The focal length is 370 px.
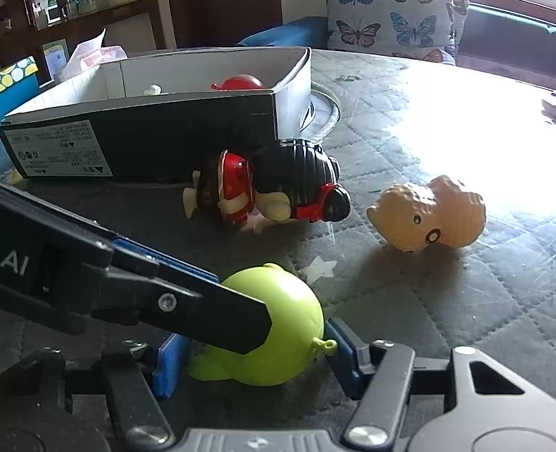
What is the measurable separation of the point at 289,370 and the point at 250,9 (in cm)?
260.0

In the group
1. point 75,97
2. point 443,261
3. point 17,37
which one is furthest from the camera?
point 17,37

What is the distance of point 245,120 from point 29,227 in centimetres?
20.7

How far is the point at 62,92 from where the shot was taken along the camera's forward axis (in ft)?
1.213

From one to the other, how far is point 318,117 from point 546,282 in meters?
0.276

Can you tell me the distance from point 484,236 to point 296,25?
1.694m

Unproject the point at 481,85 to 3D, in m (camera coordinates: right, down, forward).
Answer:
(0.310, -0.213, 0.477)

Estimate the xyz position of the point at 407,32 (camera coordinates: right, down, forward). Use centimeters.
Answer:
(58.1, -85.2, 142.6)

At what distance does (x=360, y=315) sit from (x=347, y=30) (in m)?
1.690

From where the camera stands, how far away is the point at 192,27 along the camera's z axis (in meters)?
2.450

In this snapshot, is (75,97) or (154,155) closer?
(154,155)

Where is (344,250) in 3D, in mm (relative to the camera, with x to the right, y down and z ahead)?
(40, 14, 224)

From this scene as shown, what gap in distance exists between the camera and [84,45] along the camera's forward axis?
0.542 meters

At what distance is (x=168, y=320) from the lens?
10.0cm

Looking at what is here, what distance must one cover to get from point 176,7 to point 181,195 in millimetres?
2605

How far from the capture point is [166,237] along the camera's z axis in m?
0.245

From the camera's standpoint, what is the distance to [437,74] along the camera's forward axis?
0.513m

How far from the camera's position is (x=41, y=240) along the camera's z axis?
60mm

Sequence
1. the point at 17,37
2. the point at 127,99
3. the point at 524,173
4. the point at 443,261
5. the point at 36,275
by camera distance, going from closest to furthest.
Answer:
the point at 36,275 → the point at 443,261 → the point at 127,99 → the point at 524,173 → the point at 17,37

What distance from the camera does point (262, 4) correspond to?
216.7 cm

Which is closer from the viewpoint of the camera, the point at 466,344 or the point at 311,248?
the point at 466,344

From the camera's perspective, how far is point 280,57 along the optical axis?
1.289 ft

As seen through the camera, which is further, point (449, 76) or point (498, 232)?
point (449, 76)
